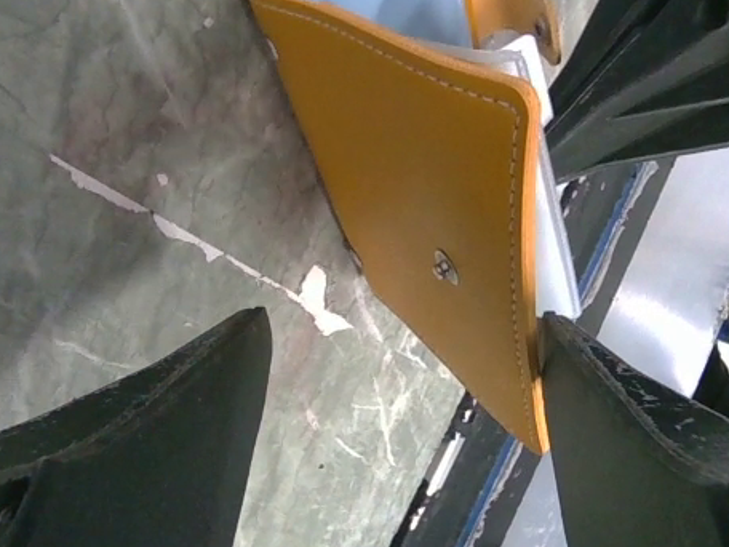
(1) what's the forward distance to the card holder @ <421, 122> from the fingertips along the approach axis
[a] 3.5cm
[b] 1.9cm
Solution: b
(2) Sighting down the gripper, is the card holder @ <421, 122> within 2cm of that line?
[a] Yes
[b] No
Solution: b
